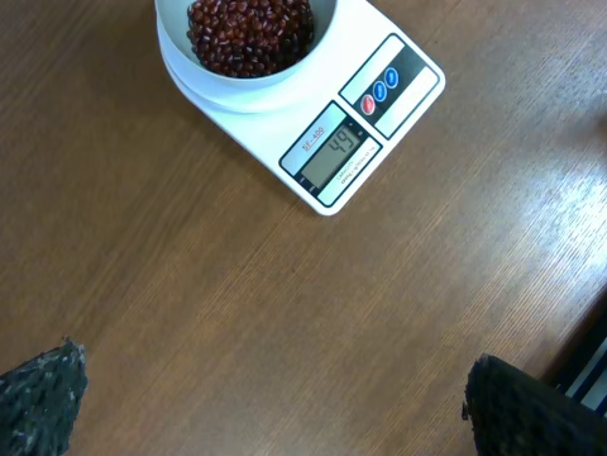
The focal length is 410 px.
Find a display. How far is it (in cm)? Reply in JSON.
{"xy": [342, 143], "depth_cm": 32.9}
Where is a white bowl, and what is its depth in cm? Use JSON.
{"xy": [176, 31], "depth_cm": 28.6}
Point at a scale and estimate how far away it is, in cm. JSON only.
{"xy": [320, 124], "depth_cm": 32.6}
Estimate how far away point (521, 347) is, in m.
0.34
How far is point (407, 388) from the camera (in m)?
0.34
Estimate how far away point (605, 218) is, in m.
0.34
